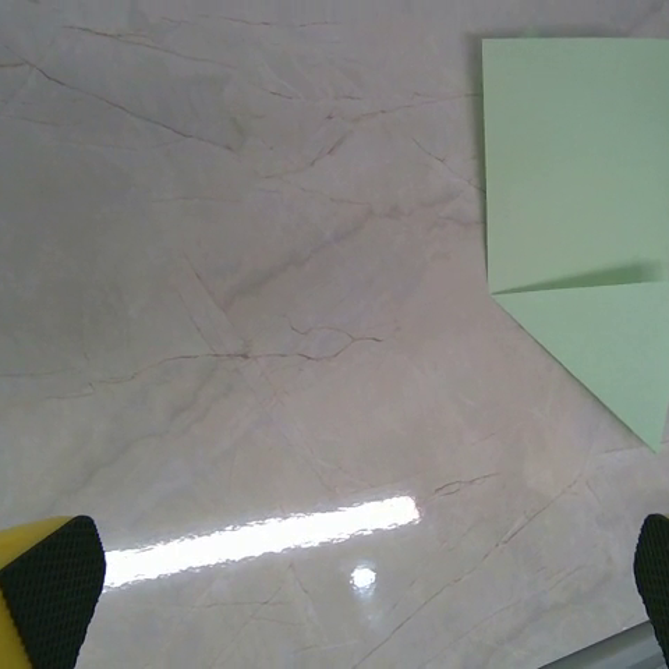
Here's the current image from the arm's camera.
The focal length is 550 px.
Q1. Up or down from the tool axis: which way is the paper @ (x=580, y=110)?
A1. up

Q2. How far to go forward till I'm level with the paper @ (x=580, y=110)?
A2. 0.203m

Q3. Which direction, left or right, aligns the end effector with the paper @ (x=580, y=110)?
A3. right

